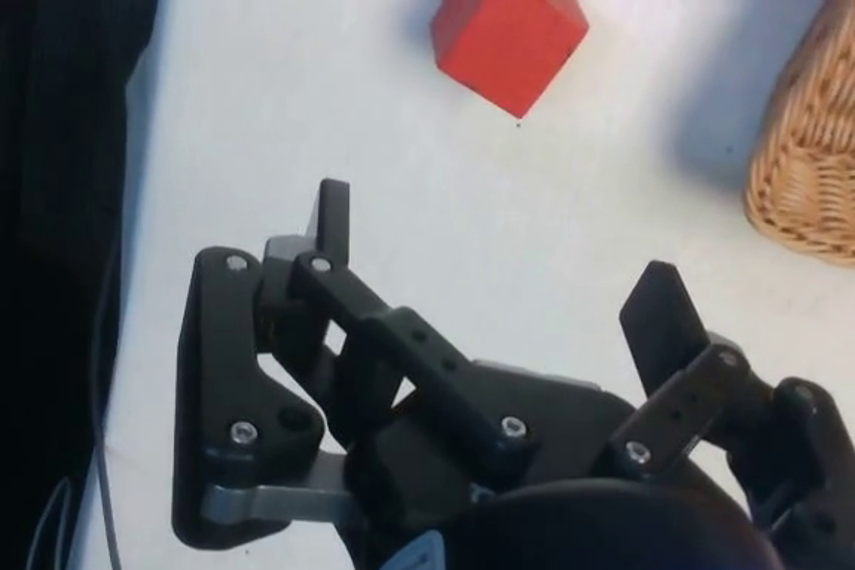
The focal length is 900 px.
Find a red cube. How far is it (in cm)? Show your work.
Location: (506, 45)
Opposite edges: (434, 59), (567, 59)
Size in the image = 567 − 434 = 133 px
Actual size ≈ 5.8 cm
Depth = focal length × actual size ÷ size in the image = 900 × 5.8 ÷ 133 = 39.2 cm
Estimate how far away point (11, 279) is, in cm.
141.6
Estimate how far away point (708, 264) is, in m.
0.537
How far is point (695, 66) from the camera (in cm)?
45.7
